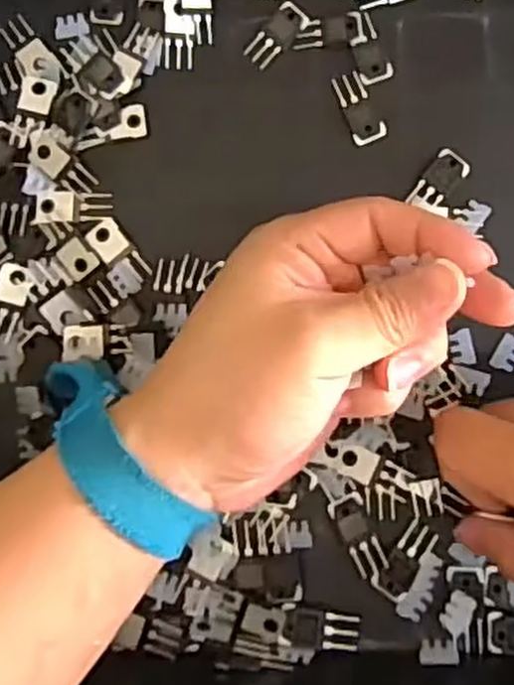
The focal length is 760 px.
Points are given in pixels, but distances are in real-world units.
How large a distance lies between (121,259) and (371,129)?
5.19 inches

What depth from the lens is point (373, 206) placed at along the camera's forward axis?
265 millimetres

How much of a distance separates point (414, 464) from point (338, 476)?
3.4cm

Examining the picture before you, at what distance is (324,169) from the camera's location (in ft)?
1.168

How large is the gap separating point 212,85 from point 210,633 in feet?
0.792

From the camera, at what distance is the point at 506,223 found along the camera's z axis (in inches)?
13.49

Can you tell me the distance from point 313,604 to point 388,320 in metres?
0.158

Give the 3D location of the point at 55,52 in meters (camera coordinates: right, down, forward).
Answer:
(-0.098, -0.140, 0.359)

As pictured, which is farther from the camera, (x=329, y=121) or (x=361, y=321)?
(x=329, y=121)

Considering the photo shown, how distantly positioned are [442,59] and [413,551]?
0.225 m

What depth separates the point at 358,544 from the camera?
1.190 ft

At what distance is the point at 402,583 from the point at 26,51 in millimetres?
299

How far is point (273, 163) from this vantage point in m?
0.359

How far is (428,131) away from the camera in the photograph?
345mm

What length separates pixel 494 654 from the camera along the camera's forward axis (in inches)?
13.99

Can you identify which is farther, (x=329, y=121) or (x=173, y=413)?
(x=329, y=121)

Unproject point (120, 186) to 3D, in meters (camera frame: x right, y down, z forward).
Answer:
(-0.064, -0.075, 0.363)

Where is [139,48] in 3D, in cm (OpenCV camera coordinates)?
(-5.7, -14.2, 35.4)

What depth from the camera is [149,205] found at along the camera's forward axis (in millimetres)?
363

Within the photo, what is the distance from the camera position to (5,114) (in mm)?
361
